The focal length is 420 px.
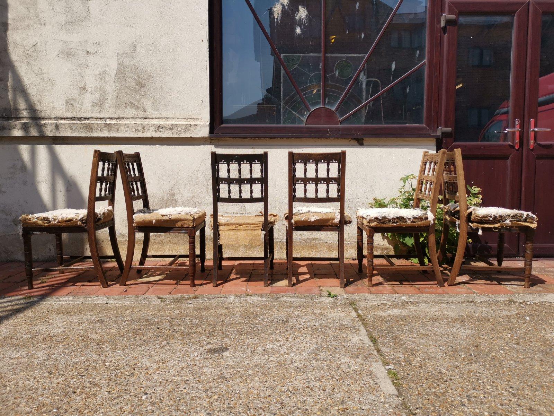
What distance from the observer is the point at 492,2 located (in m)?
4.29

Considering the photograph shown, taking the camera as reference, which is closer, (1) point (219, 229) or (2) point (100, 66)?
(1) point (219, 229)

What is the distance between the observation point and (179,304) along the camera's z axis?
3.05 m

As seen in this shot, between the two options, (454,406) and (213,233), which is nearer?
(454,406)

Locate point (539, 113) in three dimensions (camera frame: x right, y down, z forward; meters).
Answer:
(2.72, -0.98, 4.38)

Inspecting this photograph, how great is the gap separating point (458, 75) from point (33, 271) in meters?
4.46

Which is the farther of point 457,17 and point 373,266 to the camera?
point 457,17

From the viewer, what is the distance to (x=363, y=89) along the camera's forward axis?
4.55m

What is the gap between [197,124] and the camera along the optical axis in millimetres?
4391

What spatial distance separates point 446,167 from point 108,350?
3084 millimetres

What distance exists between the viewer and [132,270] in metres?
4.09

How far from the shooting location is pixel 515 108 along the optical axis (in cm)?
434

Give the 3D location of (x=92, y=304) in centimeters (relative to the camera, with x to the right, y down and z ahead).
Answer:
(-134, 70, 308)

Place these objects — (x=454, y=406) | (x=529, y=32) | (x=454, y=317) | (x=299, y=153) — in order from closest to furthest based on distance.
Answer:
(x=454, y=406) < (x=454, y=317) < (x=299, y=153) < (x=529, y=32)

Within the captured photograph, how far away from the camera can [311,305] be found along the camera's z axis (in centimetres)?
298

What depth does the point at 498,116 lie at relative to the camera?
440 cm

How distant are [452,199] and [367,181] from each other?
37.7 inches

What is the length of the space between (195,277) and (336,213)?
135 cm

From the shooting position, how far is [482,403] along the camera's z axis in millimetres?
1733

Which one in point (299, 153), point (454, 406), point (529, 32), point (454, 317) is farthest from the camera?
point (529, 32)

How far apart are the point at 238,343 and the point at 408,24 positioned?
3.78m

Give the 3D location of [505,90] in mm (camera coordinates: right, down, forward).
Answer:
(2362, -1214, 4383)

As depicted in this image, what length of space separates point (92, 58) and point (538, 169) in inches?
187
